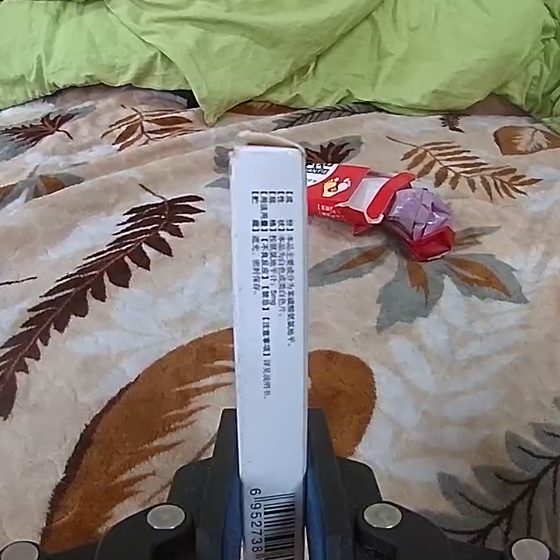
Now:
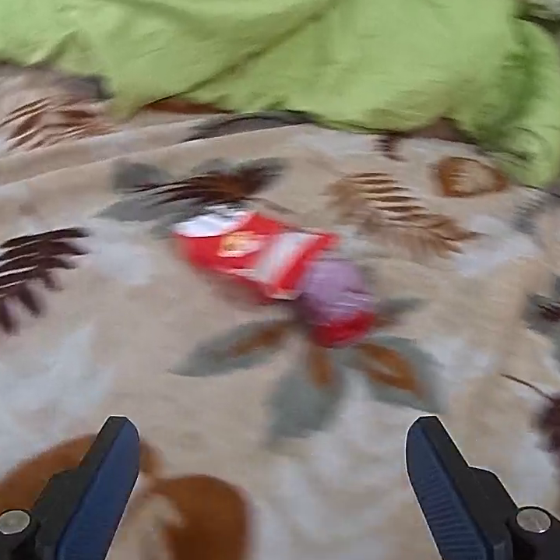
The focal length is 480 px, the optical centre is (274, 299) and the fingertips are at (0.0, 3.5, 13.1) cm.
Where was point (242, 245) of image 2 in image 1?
[337, 187]
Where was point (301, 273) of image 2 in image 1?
[391, 200]
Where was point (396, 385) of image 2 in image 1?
[484, 285]
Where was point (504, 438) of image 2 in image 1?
out of view
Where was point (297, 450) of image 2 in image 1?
[407, 331]
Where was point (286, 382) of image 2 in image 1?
[389, 286]
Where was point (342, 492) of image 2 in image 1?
[450, 360]
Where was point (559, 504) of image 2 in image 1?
out of view
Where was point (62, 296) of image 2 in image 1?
[190, 240]
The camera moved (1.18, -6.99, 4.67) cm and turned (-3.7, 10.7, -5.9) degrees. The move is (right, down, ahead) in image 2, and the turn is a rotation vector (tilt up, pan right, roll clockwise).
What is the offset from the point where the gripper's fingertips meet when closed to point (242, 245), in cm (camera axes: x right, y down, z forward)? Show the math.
In image 1: (337, 187)
Lens distortion: small
With the camera's turn undone = (337, 187) rotated by (3.7, -10.7, 5.9) degrees = (260, 157)
Parallax in y = 157 - 245 = -88 px
Pixels from centre = 157 - 299 = -142 px
Depth = (focal length * move down - pixels from centre * move ahead) / parallax = (480 * (-6.99) - (-142) * 4.67) / (-88) = (-3355.2 - (-663.14)) / (-88) = -2692.06 / (-88) = 30.6 cm
Right of the camera = (x - centre x) * depth / focal length = (242 - 274) * 30.6 / 480 = -2.0 cm
Down from the camera = (y - centre y) * depth / focal length = (245 - 299) * 30.6 / 480 = -3.4 cm
Offset = (right, down, depth) - fingertips = (-2.0, -3.4, 30.6) - (0.0, 3.5, 13.1) = (-2.0, -6.9, 17.5) cm
Between the fingers? no
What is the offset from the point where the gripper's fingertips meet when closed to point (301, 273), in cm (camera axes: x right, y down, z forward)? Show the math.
In image 1: (391, 200)
Lens distortion: small
With the camera's turn undone = (391, 200) rotated by (3.7, -10.7, 5.9) degrees = (311, 178)
Parallax in y = 178 - 273 = -95 px
Pixels from centre = 178 - 299 = -121 px
Depth = (focal length * move down - pixels from centre * move ahead) / parallax = (480 * (-6.99) - (-121) * 4.67) / (-95) = (-3355.2 - (-565.07)) / (-95) = -2790.13 / (-95) = 29.4 cm
Right of the camera = (x - centre x) * depth / focal length = (301 - 274) * 29.4 / 480 = 1.7 cm
Down from the camera = (y - centre y) * depth / focal length = (273 - 299) * 29.4 / 480 = -1.6 cm
Offset = (right, down, depth) - fingertips = (1.7, -1.6, 29.4) - (0.0, 3.5, 13.1) = (1.7, -5.1, 16.3) cm
Between the fingers? no
